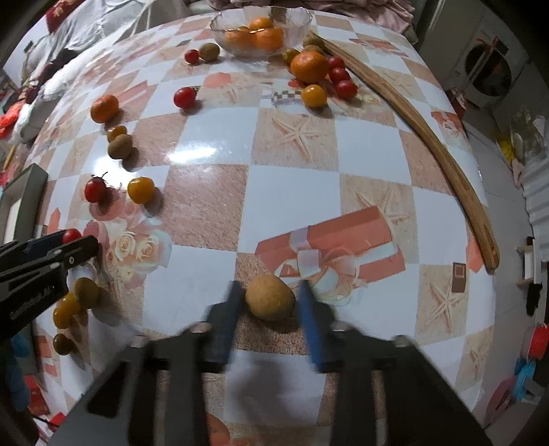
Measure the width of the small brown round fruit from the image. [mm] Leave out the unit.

29

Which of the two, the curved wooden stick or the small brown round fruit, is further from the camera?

curved wooden stick

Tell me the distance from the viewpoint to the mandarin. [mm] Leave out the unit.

146

